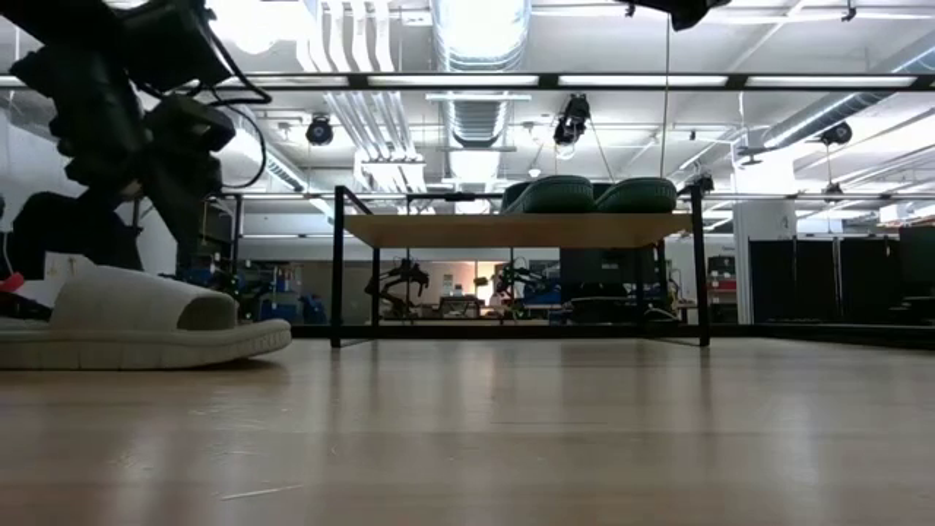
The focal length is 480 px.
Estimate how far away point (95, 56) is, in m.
0.377
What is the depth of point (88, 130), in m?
0.352
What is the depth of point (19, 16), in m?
0.367
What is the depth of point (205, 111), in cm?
34.0
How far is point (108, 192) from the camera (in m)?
0.376
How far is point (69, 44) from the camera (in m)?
0.374
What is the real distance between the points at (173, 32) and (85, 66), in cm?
7.0
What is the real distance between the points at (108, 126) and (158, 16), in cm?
9.8
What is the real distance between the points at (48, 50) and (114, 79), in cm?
5.1
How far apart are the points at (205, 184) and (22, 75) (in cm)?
15.1
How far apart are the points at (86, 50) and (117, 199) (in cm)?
11.9
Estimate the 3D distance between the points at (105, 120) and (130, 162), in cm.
5.8
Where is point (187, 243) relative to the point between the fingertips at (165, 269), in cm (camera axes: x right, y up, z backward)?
2.4, 1.9, 1.2
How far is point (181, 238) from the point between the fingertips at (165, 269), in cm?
3.4
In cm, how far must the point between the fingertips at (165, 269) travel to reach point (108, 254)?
4.6
